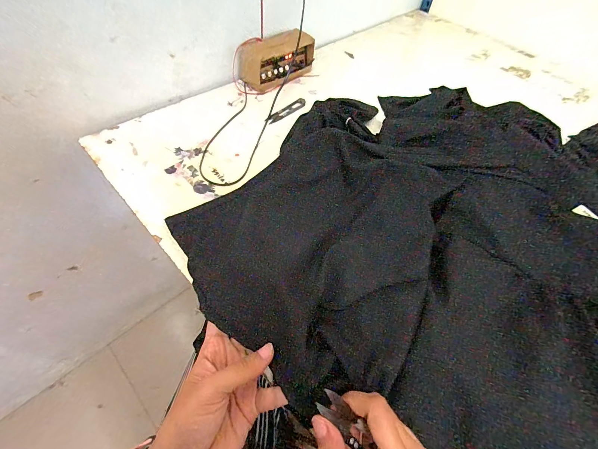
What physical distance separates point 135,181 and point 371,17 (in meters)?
0.93

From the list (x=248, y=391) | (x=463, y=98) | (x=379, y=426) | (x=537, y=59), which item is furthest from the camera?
(x=537, y=59)

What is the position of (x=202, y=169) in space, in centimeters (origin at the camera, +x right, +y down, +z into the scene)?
(-17.6, -10.1, 51.1)

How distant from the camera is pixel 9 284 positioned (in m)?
0.67

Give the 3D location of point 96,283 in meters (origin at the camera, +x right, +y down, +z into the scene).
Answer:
(-0.616, 0.180, 0.850)

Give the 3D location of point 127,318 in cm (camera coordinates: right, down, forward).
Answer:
(-60.7, 33.2, 99.0)

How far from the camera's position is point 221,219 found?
1.412ft

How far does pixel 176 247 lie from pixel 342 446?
33.1 centimetres

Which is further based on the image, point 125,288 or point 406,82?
point 125,288

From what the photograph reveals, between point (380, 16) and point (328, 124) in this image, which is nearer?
point (328, 124)

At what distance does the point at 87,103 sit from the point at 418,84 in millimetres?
760

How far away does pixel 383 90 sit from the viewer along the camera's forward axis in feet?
2.32

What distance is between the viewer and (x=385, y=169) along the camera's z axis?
46.3cm

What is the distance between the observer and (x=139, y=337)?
105.1cm

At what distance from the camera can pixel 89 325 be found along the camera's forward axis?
91.5cm

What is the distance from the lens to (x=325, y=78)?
0.72 metres

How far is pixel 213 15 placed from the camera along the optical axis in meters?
0.61

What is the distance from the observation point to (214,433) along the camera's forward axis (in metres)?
0.21

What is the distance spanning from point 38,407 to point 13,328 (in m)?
0.38

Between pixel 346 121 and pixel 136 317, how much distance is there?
38.70 inches

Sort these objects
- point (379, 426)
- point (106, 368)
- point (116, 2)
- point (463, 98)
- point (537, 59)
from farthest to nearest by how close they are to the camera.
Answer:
point (106, 368) → point (537, 59) → point (463, 98) → point (116, 2) → point (379, 426)

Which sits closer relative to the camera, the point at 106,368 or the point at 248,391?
the point at 248,391

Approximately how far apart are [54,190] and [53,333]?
51.6cm
